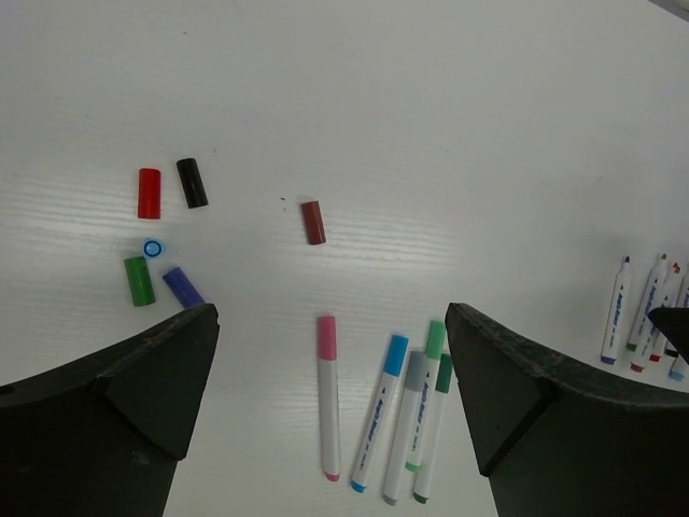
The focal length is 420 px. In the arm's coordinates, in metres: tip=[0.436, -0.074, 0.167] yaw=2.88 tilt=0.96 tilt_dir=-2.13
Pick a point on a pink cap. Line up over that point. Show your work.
Pink cap: at (326, 322)
Going straight down, the gripper lands at: (255, 291)
Error right in the picture: about 0.050 m
Error up in the picture: about -0.024 m
Picture right, in the arm's axes = (cos(yaw), sin(yaw)) = (cos(2.88), sin(2.88)) = (-0.966, 0.259)
Picture up, in the arm's axes = (-sin(yaw), cos(yaw)) = (-0.259, -0.966)
Move = error right * picture right + error up * picture up = 0.050 * (-0.966, 0.259) + (-0.024) * (-0.259, -0.966) = (-0.042, 0.036) m
Goal = tip + move = (0.436, -0.074) + (-0.042, 0.036) = (0.394, -0.038) m
Length of the move = sqrt((-0.042)^2 + 0.036^2) = 0.055 m
Already lined up (within 0.02 m)? 0.055 >= 0.02, so no
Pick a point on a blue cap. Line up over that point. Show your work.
Blue cap: at (398, 344)
Going straight down, the gripper lands at: (255, 291)
Error right in the picture: about 0.110 m
Error up in the picture: about -0.044 m
Picture right, in the arm's axes = (cos(yaw), sin(yaw)) = (cos(2.88), sin(2.88)) = (-0.966, 0.259)
Picture up, in the arm's axes = (-sin(yaw), cos(yaw)) = (-0.259, -0.966)
Move = error right * picture right + error up * picture up = 0.110 * (-0.966, 0.259) + (-0.044) * (-0.259, -0.966) = (-0.095, 0.071) m
Goal = tip + move = (0.436, -0.074) + (-0.095, 0.071) = (0.341, -0.003) m
Length of the move = sqrt((-0.095)^2 + 0.071^2) = 0.119 m
Already lined up (within 0.02 m)? 0.119 >= 0.02, so no
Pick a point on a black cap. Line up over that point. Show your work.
Black cap: at (195, 193)
Going straight down, the gripper lands at: (255, 291)
Error right in the picture: about -0.039 m
Error up in the picture: about 0.063 m
Picture right, in the arm's axes = (cos(yaw), sin(yaw)) = (cos(2.88), sin(2.88)) = (-0.966, 0.259)
Picture up, in the arm's axes = (-sin(yaw), cos(yaw)) = (-0.259, -0.966)
Move = error right * picture right + error up * picture up = -0.039 * (-0.966, 0.259) + 0.063 * (-0.259, -0.966) = (0.021, -0.071) m
Goal = tip + move = (0.436, -0.074) + (0.021, -0.071) = (0.457, -0.145) m
Length of the move = sqrt(0.021^2 + (-0.071)^2) = 0.074 m
Already lined up (within 0.02 m)? 0.074 >= 0.02, so no
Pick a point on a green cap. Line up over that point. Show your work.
Green cap: at (436, 333)
Going straight down, the gripper lands at: (255, 291)
Error right in the picture: about 0.145 m
Error up in the picture: about -0.039 m
Picture right, in the arm's axes = (cos(yaw), sin(yaw)) = (cos(2.88), sin(2.88)) = (-0.966, 0.259)
Picture up, in the arm's axes = (-sin(yaw), cos(yaw)) = (-0.259, -0.966)
Move = error right * picture right + error up * picture up = 0.145 * (-0.966, 0.259) + (-0.039) * (-0.259, -0.966) = (-0.130, 0.075) m
Goal = tip + move = (0.436, -0.074) + (-0.130, 0.075) = (0.306, 0.001) m
Length of the move = sqrt((-0.130)^2 + 0.075^2) = 0.150 m
Already lined up (within 0.02 m)? 0.150 >= 0.02, so no
